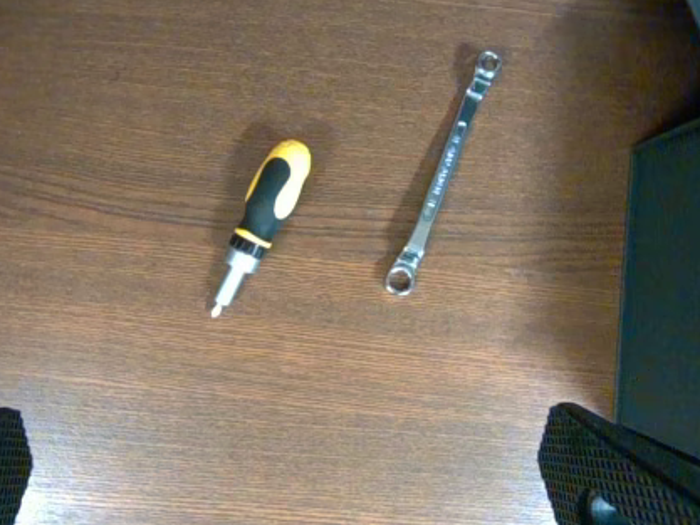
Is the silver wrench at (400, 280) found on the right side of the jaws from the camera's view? Yes
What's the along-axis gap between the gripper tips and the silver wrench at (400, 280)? About 23 centimeters
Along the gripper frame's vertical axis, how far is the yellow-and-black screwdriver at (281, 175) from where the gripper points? 4 centimeters down
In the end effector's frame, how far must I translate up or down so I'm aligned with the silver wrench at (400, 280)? 10 centimeters down
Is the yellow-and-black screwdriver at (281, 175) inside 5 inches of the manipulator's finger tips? No
